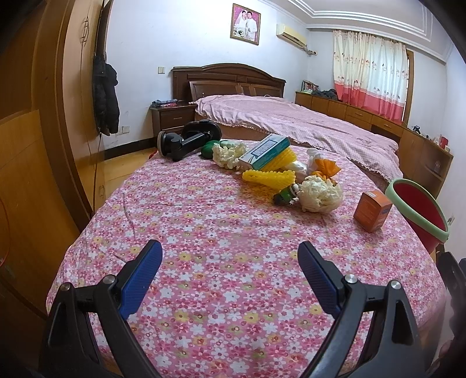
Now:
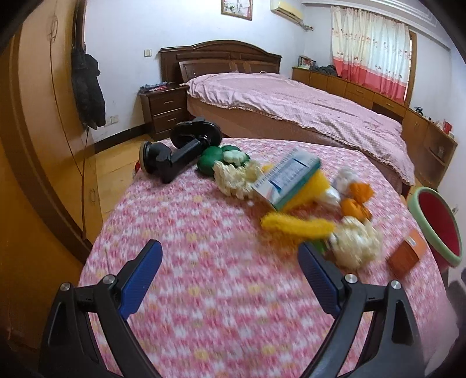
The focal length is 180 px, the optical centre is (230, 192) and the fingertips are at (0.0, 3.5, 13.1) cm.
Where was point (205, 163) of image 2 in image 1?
[207, 149]
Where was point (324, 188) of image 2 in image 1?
[293, 160]
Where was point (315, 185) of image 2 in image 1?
[285, 157]
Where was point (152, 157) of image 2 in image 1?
[167, 142]
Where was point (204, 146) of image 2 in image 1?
[207, 139]
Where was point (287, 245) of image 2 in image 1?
[262, 195]
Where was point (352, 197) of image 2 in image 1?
[319, 170]
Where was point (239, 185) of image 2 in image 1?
[230, 158]
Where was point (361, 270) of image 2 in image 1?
[326, 217]
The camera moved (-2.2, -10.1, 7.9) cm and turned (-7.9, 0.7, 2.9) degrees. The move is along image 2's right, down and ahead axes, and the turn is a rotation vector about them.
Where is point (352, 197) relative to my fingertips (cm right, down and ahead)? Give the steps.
Match in image 1: (319, 170)
Lens distortion: too large to triangulate
Estimated depth ≈ 22.5 cm
Right of the camera ≈ 18.4 cm
Down from the camera ≈ 0.8 cm
Offset = (right, down, depth) - fingertips = (18.4, 0.8, 22.5) - (0.0, 3.5, 13.1) = (18.4, -2.7, 9.4) cm
Between the fingers? no
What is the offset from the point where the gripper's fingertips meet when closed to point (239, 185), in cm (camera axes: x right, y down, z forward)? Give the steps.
Match in image 1: (230, 158)
Lens distortion: small
With the camera's turn undone = (230, 158) rotated by (7.9, -0.7, -2.9) degrees = (225, 132)
Parallax in y = 132 - 185 = -53 px
Pixels from centre = 132 - 192 = -60 px
Depth = (focal length * move down - pixels from centre * move ahead) / parallax = (180 * (-10.1) - (-60) * 7.9) / (-53) = (-1818 - (-474)) / (-53) = -1344 / (-53) = 25.4 cm
Right of the camera = (x - centre x) * depth / focal length = (239 - 230) * 25.4 / 180 = 1.3 cm
Down from the camera = (y - centre y) * depth / focal length = (185 - 192) * 25.4 / 180 = -1.0 cm
Offset = (right, down, depth) - fingertips = (1.3, -1.0, 25.4) - (0.0, 3.5, 13.1) = (1.3, -4.5, 12.3) cm
Between the fingers? no
